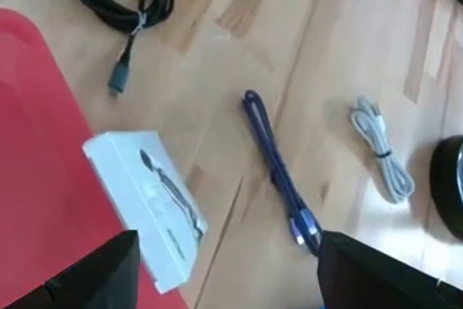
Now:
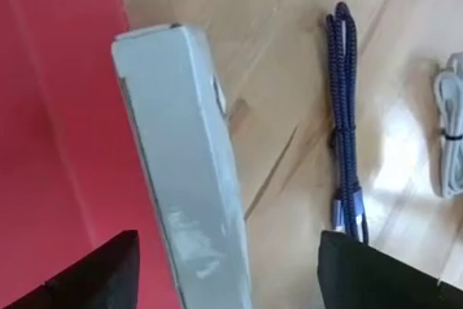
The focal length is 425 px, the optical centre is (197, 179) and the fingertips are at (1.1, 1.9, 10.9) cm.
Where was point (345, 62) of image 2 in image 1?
[264, 126]
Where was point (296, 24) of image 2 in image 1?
[223, 111]
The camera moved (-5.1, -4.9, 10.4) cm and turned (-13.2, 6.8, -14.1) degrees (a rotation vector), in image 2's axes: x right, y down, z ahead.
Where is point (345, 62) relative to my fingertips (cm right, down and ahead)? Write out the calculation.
In image 1: (264, 126)
Lens distortion: small
With the camera's turn undone = (264, 126) rotated by (13.2, -6.8, 14.1) degrees = (239, 37)
Disparity in x = 239 − 345 = -106 px
Pixels from centre = 239 − 197 = 42 px
Depth = (focal length × move right − pixels from centre × move ahead) ÷ disparity = (425 × (-5.1) − 42 × 10.4) ÷ (-106) = (-2167.5 − 436.8) ÷ (-106) = -2604.3 ÷ (-106) = 24.6 cm
Right of the camera = (x − centre x) × depth ÷ focal length = (345 − 197) × 24.6 ÷ 425 = 8.6 cm
Down from the camera = (y − centre y) × depth ÷ focal length = (62 − 179) × 24.6 ÷ 425 = -6.8 cm
Offset = (right, down, depth) − fingertips = (8.6, -6.8, 24.6) − (1.1, 1.9, 10.9) = (7.5, -8.7, 13.7) cm
Would the fingertips close on that exact spot? no
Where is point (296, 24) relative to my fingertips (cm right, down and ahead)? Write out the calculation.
In image 1: (223, 111)
Lens distortion: small
With the camera's turn undone = (223, 111) rotated by (13.2, -6.8, 14.1) degrees = (202, 9)
Disparity in x = 202 − 296 = -94 px
Pixels from centre = 202 − 197 = 5 px
Depth = (focal length × move right − pixels from centre × move ahead) ÷ disparity = (425 × (-5.1) − 5 × 10.4) ÷ (-94) = (-2167.5 − 52) ÷ (-94) = -2219.5 ÷ (-94) = 23.6 cm
Right of the camera = (x − centre x) × depth ÷ focal length = (296 − 197) × 23.6 ÷ 425 = 5.5 cm
Down from the camera = (y − centre y) × depth ÷ focal length = (24 − 179) × 23.6 ÷ 425 = -8.6 cm
Offset = (right, down, depth) − fingertips = (5.5, -8.6, 23.6) − (1.1, 1.9, 10.9) = (4.4, -10.5, 12.7) cm
Would the fingertips close on that exact spot? no
